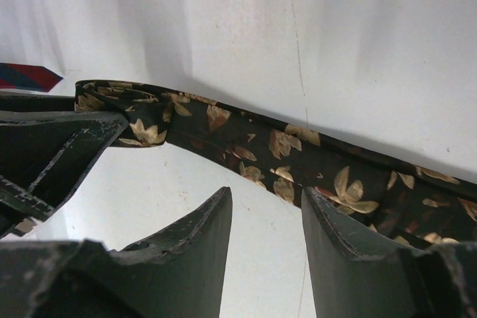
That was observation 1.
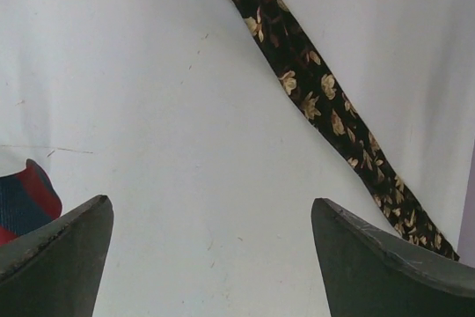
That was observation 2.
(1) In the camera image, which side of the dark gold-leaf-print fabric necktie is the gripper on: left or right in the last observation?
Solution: left
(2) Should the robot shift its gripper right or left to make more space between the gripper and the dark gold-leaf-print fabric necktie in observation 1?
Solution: left
